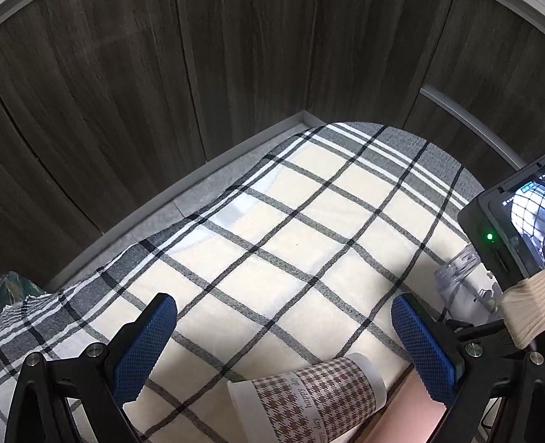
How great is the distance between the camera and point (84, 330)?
0.576 feet

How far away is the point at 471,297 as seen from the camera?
208 mm

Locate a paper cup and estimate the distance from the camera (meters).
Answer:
(308, 404), 0.121 meters

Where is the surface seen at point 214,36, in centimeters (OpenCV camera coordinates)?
(-14.3, -43.5, 48.7)

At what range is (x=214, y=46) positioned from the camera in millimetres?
510

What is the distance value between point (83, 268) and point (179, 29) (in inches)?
29.52

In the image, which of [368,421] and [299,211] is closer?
[368,421]

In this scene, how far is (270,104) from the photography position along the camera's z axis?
0.81 metres

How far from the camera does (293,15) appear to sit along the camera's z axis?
56.5 centimetres

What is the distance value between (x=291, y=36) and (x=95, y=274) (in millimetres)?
770

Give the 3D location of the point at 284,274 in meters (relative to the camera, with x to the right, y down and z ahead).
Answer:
(0.011, 0.046, 0.223)

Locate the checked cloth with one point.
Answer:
[287,209]

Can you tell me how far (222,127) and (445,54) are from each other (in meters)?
0.66

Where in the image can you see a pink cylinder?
(397,438)

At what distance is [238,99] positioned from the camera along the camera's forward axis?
69.9 centimetres

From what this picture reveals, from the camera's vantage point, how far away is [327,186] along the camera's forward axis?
273 millimetres

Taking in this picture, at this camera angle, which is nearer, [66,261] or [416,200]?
[416,200]

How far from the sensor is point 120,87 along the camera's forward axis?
1.405ft

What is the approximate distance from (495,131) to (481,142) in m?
0.05

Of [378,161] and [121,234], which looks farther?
[121,234]
